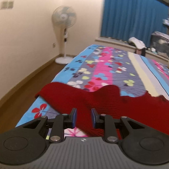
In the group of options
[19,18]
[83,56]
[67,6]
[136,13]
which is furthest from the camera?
[136,13]

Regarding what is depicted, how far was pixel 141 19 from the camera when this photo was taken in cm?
169.3

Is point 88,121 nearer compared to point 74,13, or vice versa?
point 88,121

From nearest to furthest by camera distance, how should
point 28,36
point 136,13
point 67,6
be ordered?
point 28,36
point 67,6
point 136,13

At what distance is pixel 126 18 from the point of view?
182.6cm

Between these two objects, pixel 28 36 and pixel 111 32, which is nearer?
pixel 28 36

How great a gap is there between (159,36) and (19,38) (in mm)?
2597

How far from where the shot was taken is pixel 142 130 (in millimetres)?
62

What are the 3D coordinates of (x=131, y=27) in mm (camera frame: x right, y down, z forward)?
(1163, -1420, 1907)

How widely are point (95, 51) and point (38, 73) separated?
1.083 meters

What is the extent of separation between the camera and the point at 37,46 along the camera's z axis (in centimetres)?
129.4

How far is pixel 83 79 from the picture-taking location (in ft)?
1.173

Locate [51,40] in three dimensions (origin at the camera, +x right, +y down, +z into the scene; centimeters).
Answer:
(-60.7, -81.8, 160.4)

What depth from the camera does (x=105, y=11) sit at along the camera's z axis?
1.863 meters

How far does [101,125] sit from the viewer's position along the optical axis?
93mm

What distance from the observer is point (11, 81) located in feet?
3.116

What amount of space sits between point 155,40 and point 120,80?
2.247 metres

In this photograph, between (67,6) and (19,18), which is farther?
(67,6)

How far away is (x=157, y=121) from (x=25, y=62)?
1.455m

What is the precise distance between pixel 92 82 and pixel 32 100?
0.867 m

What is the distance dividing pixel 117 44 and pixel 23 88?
1748 mm

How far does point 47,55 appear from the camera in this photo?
162.7 centimetres

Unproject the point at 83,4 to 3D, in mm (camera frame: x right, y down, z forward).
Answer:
(-21, -1529, 1370)
